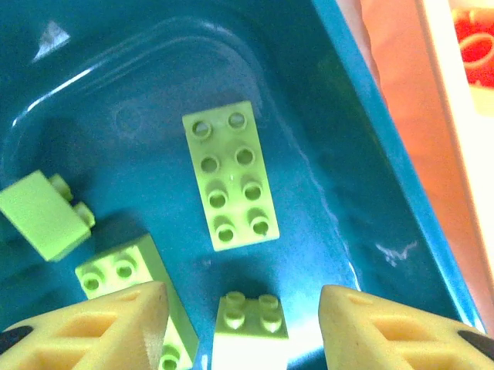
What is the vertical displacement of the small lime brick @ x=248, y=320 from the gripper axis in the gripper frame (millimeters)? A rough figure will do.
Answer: 38mm down
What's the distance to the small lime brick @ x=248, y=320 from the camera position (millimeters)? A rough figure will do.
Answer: ~132mm
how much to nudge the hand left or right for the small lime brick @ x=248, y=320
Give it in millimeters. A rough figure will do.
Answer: 2mm right
